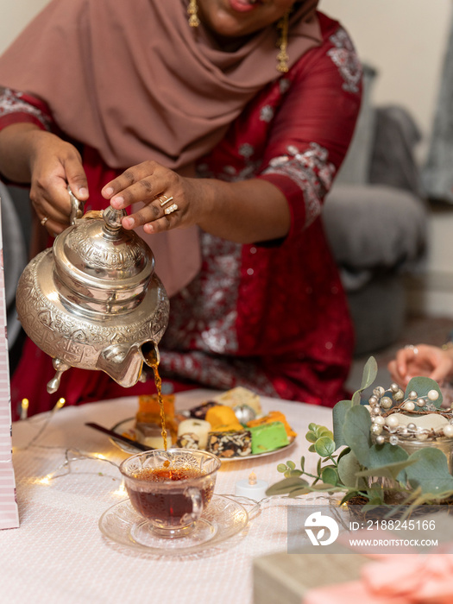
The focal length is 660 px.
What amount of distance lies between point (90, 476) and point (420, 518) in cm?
44

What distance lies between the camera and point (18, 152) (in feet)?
3.54

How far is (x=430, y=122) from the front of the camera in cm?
363

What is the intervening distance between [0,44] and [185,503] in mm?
2247

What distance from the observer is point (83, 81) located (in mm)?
1260

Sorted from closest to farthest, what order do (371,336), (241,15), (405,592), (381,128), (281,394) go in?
(405,592)
(241,15)
(281,394)
(371,336)
(381,128)

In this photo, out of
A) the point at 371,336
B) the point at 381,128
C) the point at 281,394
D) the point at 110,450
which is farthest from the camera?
the point at 381,128

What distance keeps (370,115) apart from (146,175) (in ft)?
9.59

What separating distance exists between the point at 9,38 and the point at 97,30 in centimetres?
140

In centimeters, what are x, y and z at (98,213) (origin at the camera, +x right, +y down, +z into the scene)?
(-15, -10, 77)

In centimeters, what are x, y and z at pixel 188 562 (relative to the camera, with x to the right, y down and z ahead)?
(-4, 24, 61)

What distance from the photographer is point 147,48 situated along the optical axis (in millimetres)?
1267

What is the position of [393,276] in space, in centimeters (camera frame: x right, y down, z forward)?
(80, -12, 315)

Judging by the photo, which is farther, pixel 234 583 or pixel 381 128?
pixel 381 128

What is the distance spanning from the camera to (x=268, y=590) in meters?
0.47

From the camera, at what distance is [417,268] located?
3818 mm

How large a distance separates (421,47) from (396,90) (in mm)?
258

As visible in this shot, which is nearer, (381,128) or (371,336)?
(371,336)

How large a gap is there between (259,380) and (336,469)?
848mm

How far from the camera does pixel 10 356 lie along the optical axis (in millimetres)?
1561

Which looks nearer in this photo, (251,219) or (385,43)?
(251,219)

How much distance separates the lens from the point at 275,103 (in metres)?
1.33

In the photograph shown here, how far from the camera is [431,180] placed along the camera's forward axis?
3.55 meters
